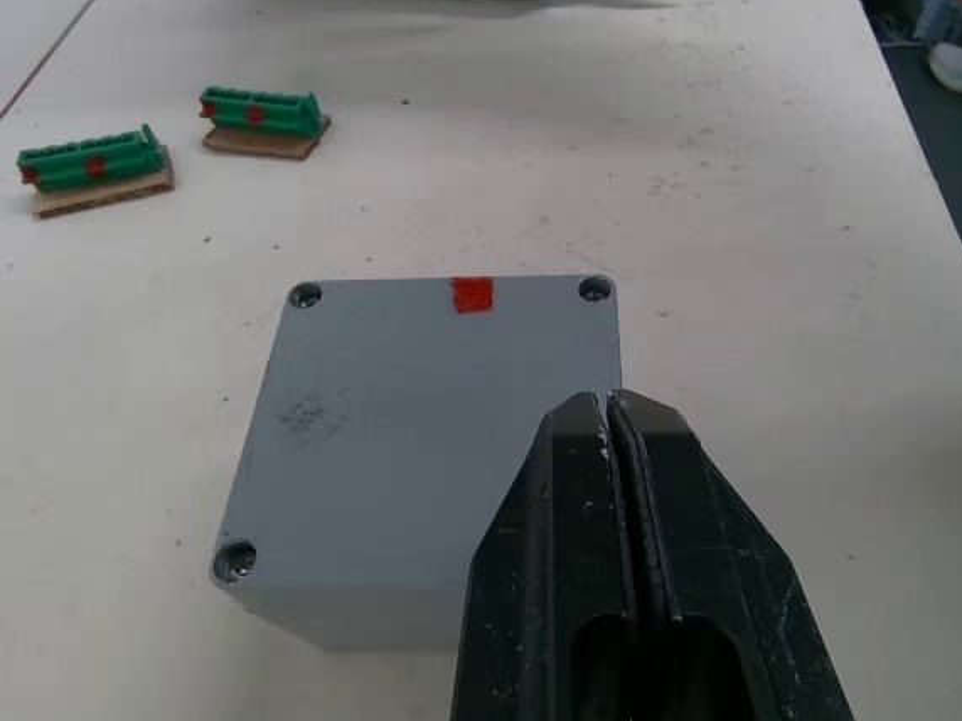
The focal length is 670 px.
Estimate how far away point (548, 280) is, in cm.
14.9
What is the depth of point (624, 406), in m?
0.08
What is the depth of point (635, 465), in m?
0.07
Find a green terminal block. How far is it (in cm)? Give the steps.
Location: (132, 154)
Opposite edges: (87, 140), (95, 181)
Apparent size = √((95 − 87)² + (181 − 140)²) = 42 px
Real size ≈ 1.6 cm
Depth = focal length × real size ÷ apparent size = 670 × 1.6 ÷ 42 = 25.5 cm
